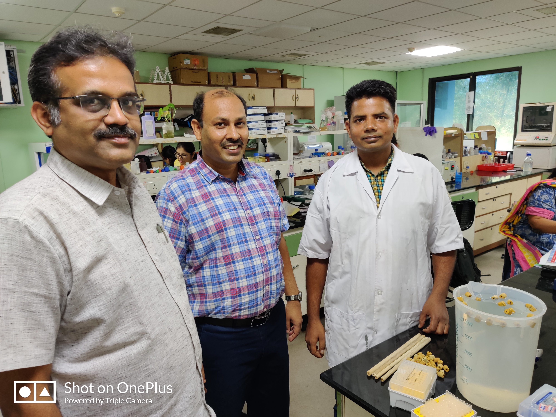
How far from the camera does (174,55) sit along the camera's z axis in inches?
216

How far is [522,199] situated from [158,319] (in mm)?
2207

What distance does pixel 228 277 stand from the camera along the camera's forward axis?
4.18 ft

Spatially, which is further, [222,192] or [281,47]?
[281,47]

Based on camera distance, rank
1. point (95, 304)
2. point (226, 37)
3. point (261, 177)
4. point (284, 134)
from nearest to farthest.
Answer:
point (95, 304), point (261, 177), point (284, 134), point (226, 37)

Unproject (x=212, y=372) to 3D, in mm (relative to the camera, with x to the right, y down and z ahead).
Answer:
(-237, 595, 1291)

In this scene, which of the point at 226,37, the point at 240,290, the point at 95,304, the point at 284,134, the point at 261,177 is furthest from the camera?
the point at 226,37

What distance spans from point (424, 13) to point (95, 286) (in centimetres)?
436

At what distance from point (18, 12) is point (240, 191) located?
11.2 ft

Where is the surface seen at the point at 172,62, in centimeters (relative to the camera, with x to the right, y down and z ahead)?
(-162, -223, 545)

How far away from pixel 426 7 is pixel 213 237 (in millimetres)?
3693

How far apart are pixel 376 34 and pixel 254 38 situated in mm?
1621

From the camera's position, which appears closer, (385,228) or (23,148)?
(385,228)

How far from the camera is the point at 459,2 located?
356 centimetres

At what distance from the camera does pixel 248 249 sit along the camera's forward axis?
132 centimetres

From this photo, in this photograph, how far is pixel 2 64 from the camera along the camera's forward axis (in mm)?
3896

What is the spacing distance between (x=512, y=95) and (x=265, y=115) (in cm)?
601

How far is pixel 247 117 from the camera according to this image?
3322mm

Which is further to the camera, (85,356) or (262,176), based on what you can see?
(262,176)

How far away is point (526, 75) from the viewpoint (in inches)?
262

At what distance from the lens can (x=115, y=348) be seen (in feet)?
2.57

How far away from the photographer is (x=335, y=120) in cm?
464

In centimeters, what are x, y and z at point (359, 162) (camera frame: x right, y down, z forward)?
(35, -20, 152)
